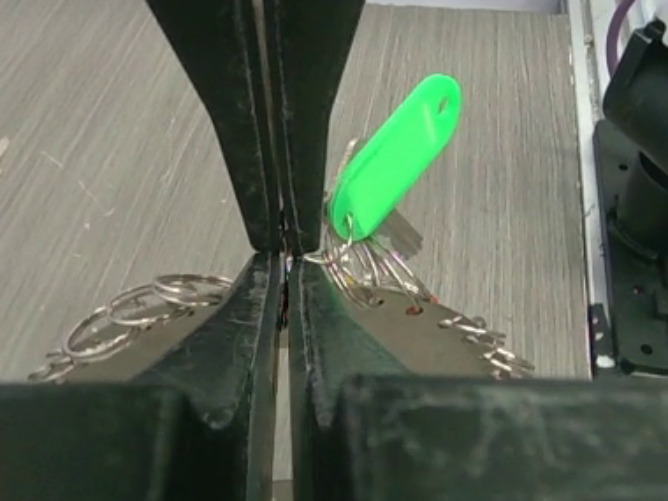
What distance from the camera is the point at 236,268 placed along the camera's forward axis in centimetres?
44.8

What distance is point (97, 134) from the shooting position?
53.1 centimetres

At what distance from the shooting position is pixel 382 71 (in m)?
0.565

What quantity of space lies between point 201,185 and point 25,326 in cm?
15.2

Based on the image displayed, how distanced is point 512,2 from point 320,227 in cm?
60.7

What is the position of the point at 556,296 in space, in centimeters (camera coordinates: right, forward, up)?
(13.3, 42.8, -2.7)

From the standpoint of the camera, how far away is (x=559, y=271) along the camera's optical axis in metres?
0.438

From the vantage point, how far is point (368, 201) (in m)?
0.155

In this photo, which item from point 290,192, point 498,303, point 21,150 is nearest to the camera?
point 290,192

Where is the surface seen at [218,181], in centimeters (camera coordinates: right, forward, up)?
(-8.4, 49.5, 5.0)

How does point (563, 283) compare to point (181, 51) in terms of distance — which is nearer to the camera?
point (181, 51)

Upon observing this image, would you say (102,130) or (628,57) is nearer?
(628,57)

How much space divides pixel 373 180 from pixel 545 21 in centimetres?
51.5

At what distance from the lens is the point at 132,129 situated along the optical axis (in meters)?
0.534

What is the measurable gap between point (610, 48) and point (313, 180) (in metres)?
0.499

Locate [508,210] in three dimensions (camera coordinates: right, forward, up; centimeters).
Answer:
(11.7, 47.0, 2.8)

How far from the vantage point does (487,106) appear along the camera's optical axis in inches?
21.03

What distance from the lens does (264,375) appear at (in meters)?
0.087

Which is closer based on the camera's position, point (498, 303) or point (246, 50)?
point (246, 50)

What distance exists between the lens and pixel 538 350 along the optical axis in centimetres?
40.6

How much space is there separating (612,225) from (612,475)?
0.438 meters

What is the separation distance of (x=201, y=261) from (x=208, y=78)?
35.3 cm

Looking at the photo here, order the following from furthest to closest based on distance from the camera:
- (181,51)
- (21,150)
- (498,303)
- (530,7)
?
(530,7) → (21,150) → (498,303) → (181,51)
